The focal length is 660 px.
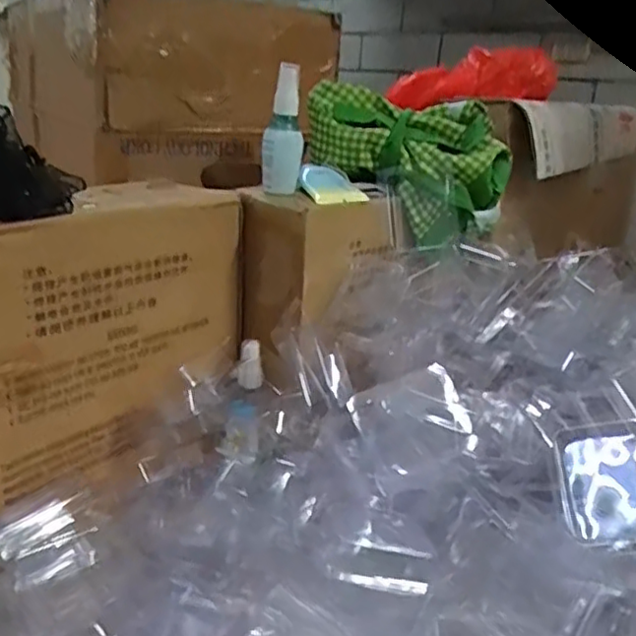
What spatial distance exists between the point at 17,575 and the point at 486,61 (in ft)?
2.392

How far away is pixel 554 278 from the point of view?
0.621 m

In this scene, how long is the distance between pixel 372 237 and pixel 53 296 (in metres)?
0.314

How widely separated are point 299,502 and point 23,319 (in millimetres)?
253

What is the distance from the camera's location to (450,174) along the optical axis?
0.669 m

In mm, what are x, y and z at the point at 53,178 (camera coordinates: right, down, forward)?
(-195, -103, 486)

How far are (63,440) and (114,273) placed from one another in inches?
5.69

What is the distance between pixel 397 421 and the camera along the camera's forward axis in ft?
1.730

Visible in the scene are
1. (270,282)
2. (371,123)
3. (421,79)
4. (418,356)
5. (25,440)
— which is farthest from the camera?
(421,79)

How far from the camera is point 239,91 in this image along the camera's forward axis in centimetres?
83.0

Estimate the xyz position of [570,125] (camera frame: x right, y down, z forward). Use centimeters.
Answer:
(30.6, -23.3, 80.0)

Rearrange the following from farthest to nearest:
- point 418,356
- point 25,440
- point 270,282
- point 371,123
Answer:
1. point 371,123
2. point 270,282
3. point 418,356
4. point 25,440

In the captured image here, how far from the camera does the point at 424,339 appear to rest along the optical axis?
1.904 ft

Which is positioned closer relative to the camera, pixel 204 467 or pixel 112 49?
pixel 204 467

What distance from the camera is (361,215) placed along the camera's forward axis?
651mm

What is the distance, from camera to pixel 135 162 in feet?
2.581

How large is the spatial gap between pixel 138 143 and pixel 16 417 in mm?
398

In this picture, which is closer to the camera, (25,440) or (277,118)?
(25,440)

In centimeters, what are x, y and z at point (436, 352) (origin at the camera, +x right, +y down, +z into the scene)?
(10.6, 3.1, 58.8)

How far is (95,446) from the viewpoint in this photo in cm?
57.3

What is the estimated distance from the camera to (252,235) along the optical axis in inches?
25.21

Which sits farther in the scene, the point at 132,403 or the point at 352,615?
the point at 132,403

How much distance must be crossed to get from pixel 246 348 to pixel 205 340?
0.042 meters
